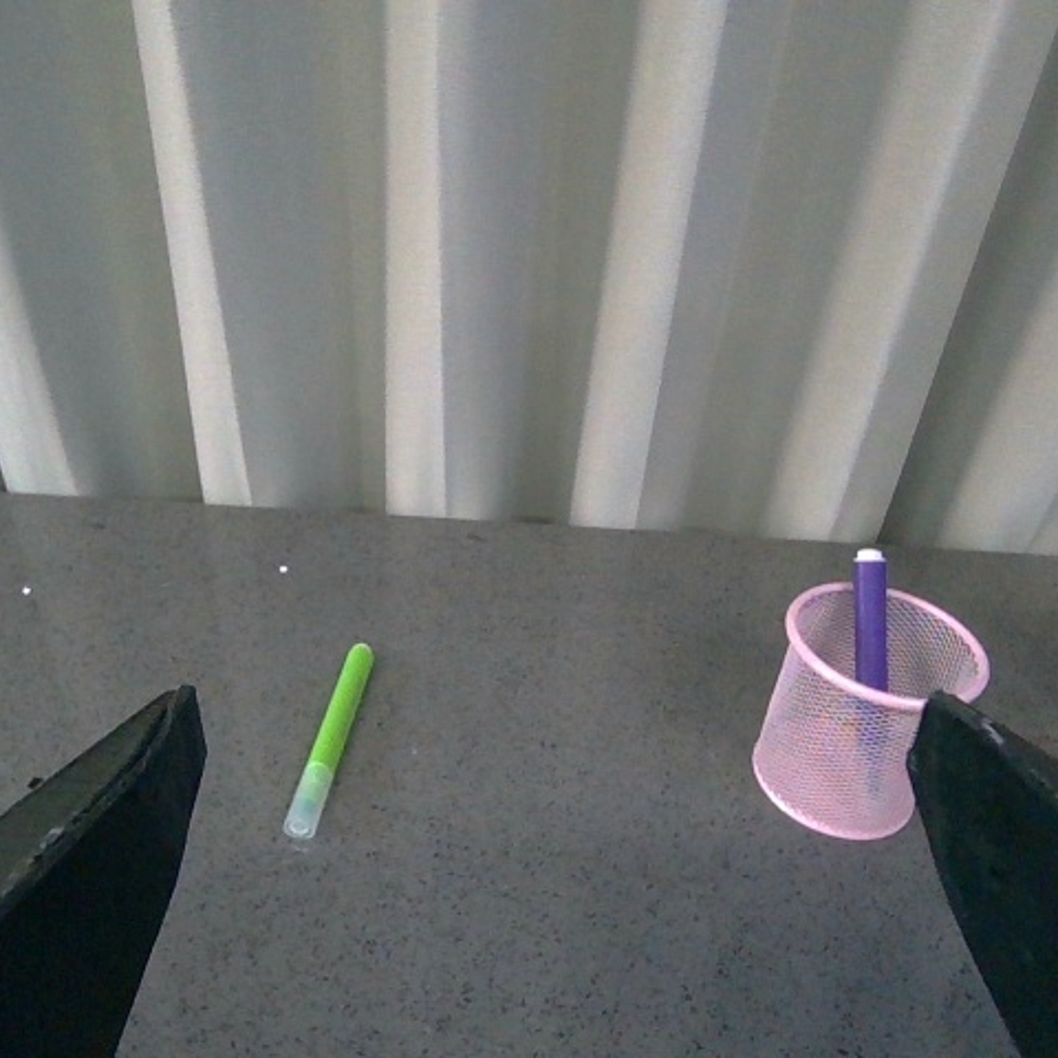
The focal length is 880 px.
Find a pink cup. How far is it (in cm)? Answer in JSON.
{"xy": [856, 710], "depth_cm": 39.0}
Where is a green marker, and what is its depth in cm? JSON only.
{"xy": [331, 739], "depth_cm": 46.5}
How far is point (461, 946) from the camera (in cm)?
37.6
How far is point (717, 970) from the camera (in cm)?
37.0
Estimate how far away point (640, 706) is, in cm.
51.2
